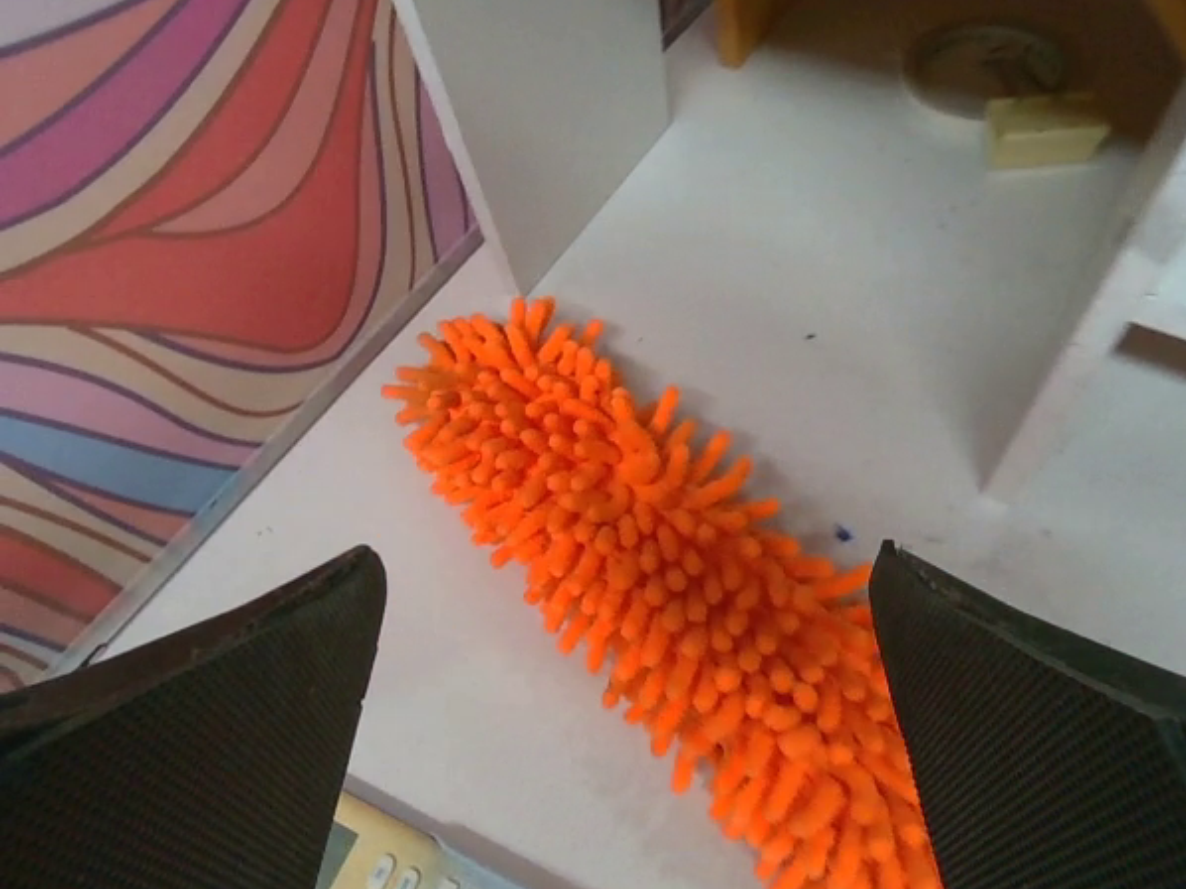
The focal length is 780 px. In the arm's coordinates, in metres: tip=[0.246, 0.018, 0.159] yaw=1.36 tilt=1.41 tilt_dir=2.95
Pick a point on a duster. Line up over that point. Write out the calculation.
Duster: pixel (675, 590)
Spot straight below the gripper: (669, 708)
Error right in the image ≈ 0.003 m
Error up in the image ≈ 0.038 m
Image right, in the arm's axes = (cos(yaw), sin(yaw)) = (cos(1.36), sin(1.36)) = (0.209, 0.978)
Image up, in the arm's axes = (-sin(yaw), cos(yaw)) = (-0.978, 0.209)
Move = error right × image right + error up × image up = 0.003 × (0.209, 0.978) + 0.038 × (-0.978, 0.209) = (-0.037, 0.011) m
New position = tip + move = (0.246, 0.018) + (-0.037, 0.011) = (0.209, 0.029) m
Distance to move = √((-0.037)² + 0.011²) = 0.039 m
Lined up already (within 0.02 m)? 0.039 ≥ 0.02, so no
